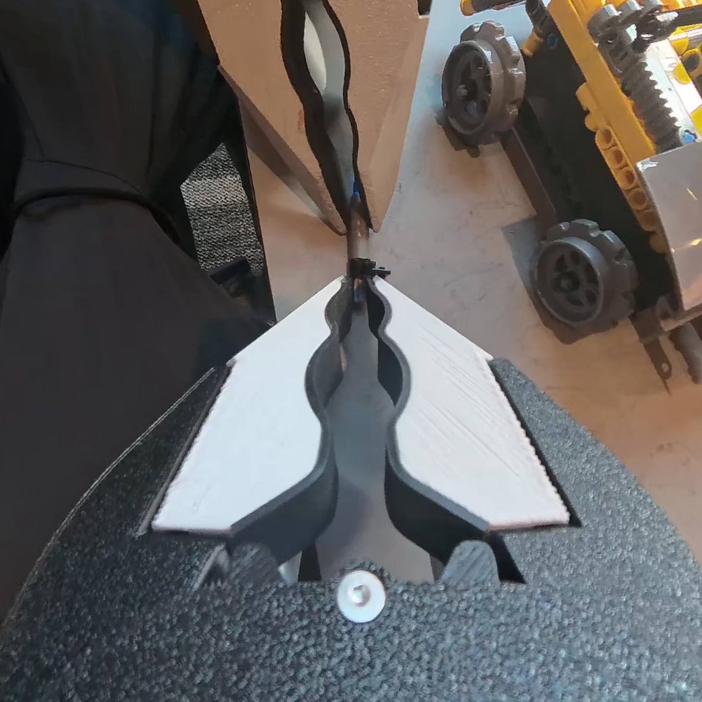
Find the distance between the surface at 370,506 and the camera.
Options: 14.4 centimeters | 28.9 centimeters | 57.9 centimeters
14.4 centimeters
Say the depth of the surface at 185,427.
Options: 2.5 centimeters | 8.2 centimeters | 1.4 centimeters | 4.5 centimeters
8.2 centimeters
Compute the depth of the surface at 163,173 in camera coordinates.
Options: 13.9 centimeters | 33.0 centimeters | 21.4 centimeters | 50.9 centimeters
33.0 centimeters
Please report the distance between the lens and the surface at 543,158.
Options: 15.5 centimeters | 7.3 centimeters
15.5 centimeters
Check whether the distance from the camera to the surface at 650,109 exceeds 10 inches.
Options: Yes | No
No
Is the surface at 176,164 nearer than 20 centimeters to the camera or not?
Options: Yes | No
No
